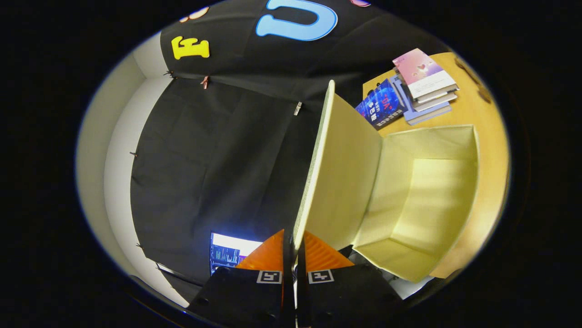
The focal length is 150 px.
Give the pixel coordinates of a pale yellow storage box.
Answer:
[436,191]

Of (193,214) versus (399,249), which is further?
(193,214)

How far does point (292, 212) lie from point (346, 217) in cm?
81.3

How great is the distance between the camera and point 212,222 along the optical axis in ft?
2.837

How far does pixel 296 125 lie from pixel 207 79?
820 mm

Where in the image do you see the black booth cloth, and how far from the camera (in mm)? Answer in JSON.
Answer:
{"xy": [218, 159], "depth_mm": 875}

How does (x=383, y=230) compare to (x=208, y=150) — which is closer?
(x=383, y=230)

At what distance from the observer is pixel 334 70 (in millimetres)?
622

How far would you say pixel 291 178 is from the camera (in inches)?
38.72

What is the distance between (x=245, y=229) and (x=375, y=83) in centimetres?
129.2

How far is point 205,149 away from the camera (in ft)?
2.805

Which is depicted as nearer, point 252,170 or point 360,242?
point 360,242

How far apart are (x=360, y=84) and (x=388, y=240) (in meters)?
0.895

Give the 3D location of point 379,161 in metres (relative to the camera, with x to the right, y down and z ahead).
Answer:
(0.170, -0.018, 0.266)

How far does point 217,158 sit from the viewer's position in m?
0.874

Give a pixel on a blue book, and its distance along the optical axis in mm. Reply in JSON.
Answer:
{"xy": [379, 105], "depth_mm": 438}

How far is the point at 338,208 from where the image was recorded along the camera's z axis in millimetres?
195

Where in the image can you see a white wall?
(102, 159)

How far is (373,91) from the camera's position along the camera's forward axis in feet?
1.560

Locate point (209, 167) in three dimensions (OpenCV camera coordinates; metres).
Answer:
(-0.559, -0.018, 0.865)

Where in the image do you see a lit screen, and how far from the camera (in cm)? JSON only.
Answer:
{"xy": [227, 253], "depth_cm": 73.8}

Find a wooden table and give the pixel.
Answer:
(489, 114)

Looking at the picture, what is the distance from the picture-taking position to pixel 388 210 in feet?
0.956
